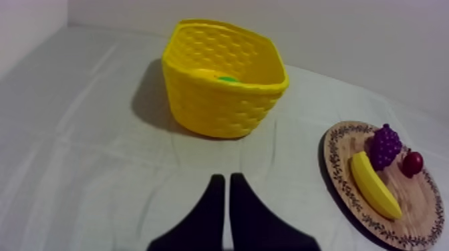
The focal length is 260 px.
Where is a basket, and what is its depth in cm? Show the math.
Location: (220, 100)
Edge pixels: (161, 60), (277, 101)
Size in pixels = √((277 - 161)² + (101 - 60)²) = 123 px
True size ≈ 17.3 cm
Depth = focal length · true size / size in pixels = 260 · 17.3 / 123 = 36.6 cm
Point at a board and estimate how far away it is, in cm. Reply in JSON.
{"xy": [427, 199], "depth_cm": 40.5}
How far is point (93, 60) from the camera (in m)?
0.498
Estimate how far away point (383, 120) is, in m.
0.623
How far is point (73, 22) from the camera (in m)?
0.598
